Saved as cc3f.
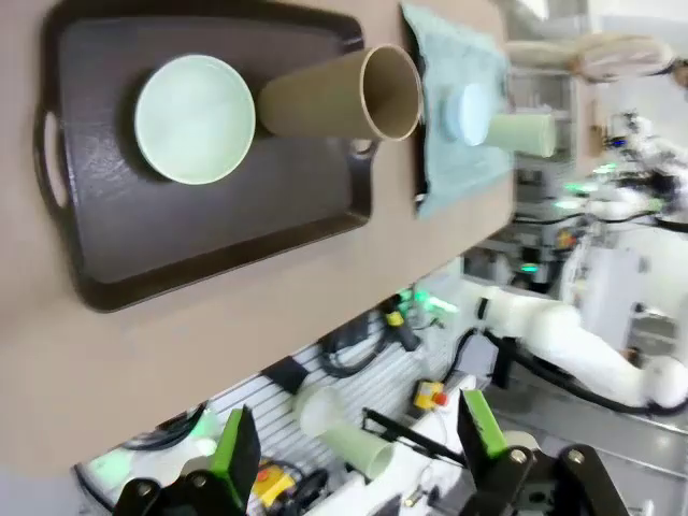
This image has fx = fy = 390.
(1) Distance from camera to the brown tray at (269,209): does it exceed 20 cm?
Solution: yes
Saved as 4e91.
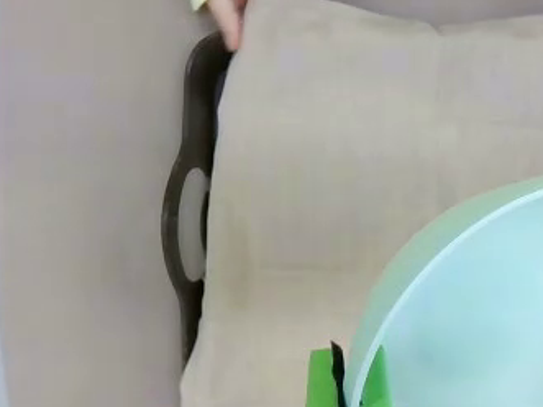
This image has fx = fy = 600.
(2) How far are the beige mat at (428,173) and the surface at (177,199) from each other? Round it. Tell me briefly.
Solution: Around 19 cm.
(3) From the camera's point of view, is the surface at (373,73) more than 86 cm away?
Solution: no
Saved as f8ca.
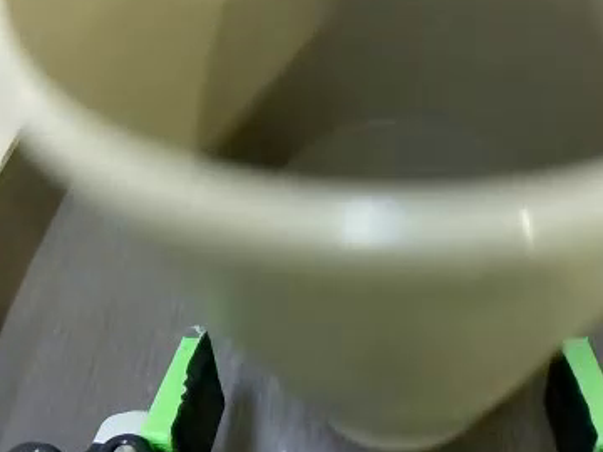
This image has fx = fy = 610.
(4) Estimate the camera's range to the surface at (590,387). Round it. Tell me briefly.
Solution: 12 cm from the camera.
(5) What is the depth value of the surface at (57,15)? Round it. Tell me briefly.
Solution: Somewhere near 7 cm.
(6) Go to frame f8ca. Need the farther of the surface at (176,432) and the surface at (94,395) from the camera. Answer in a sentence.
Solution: The surface at (94,395) is farther.
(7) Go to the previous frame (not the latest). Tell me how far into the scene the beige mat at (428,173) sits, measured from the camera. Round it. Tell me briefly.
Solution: Estimated at 44 cm.
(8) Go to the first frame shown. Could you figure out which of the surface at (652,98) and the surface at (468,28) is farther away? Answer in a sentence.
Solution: The surface at (652,98) lies farther out.
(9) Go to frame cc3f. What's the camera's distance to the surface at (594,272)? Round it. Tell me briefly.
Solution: 230 cm.
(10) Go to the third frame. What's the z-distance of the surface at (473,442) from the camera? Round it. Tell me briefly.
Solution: Approximately 17 cm.
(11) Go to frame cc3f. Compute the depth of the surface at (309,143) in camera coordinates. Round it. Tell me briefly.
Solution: Approximately 47 cm.
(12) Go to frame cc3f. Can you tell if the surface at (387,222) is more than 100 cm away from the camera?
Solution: no
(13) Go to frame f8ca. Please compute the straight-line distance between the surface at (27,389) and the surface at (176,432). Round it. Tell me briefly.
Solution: Straight line: 11 cm.
